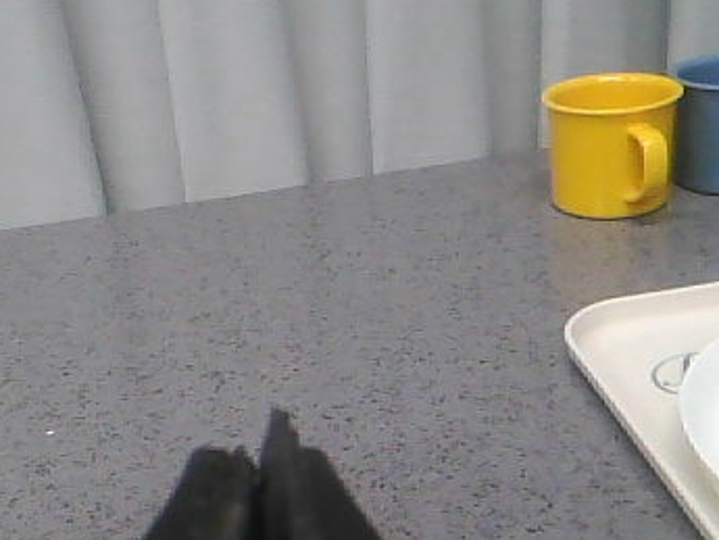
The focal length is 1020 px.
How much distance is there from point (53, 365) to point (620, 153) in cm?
33.3

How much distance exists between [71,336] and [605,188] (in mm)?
314

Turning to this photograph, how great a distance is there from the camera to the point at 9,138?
66.8cm

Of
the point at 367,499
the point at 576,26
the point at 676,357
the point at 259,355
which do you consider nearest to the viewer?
the point at 367,499

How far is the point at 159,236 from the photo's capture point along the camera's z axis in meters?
0.66

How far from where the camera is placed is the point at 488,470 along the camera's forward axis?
40.0cm

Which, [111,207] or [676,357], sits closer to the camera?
[676,357]

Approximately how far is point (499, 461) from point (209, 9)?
1.260 ft

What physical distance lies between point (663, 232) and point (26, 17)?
0.41 meters

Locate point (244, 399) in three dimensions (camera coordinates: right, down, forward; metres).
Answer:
(-0.052, 0.059, 0.463)

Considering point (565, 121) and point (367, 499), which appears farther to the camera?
point (565, 121)

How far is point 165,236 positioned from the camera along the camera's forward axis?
658mm

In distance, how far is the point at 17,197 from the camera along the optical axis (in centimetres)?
68.5

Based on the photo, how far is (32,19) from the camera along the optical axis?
25.24 inches

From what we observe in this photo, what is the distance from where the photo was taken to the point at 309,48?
70.0cm

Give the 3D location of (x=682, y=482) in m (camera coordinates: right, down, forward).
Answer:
(0.111, 0.074, 0.368)

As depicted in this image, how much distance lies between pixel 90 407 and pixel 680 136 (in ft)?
1.27

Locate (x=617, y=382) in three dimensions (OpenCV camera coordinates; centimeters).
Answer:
(10.9, 4.8, 44.6)

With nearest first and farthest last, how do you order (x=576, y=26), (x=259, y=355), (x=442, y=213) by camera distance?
(x=259, y=355)
(x=442, y=213)
(x=576, y=26)

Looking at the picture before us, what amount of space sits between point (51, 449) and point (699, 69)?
45.2 cm

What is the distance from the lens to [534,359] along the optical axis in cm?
47.5

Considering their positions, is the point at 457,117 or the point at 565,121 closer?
the point at 565,121

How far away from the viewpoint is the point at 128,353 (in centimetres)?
51.2
